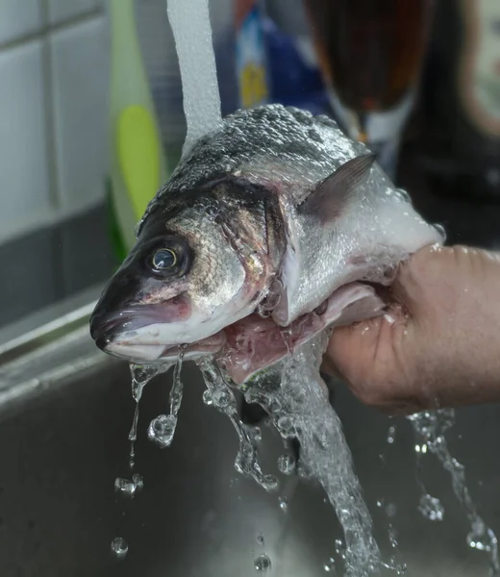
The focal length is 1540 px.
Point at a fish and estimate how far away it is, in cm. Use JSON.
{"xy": [258, 245], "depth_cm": 67.6}
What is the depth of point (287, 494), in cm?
94.4
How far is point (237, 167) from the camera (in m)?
0.691
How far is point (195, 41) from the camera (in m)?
0.725
